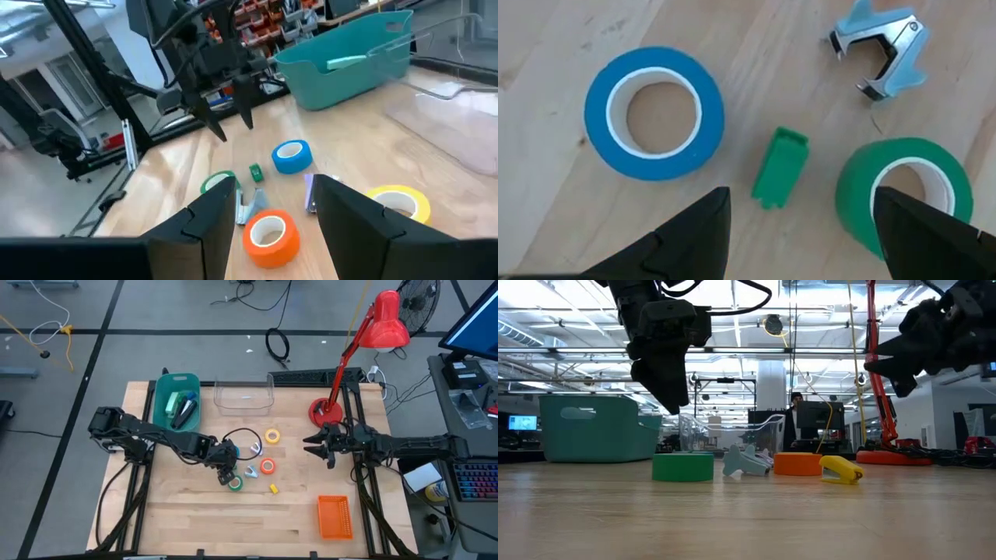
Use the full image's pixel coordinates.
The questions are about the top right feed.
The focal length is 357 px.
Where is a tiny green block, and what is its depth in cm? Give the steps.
Position in the image: (779, 167)
Edges: (765, 209), (795, 132)
Size in pixels = √((795 − 765)² + (209 − 132)²) = 83 px
Actual size ≈ 4.1 cm
Distance from the camera = focal length × actual size / size in pixels = 357 × 4.1 / 83 = 17.6 cm
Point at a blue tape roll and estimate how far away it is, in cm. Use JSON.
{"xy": [654, 112], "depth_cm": 18.5}
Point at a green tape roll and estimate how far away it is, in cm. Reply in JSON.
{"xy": [857, 190], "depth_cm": 17.0}
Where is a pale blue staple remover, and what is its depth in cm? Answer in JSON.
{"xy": [882, 43], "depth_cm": 18.6}
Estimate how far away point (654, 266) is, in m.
0.061
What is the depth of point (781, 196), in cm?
17.2
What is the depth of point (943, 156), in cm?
17.3
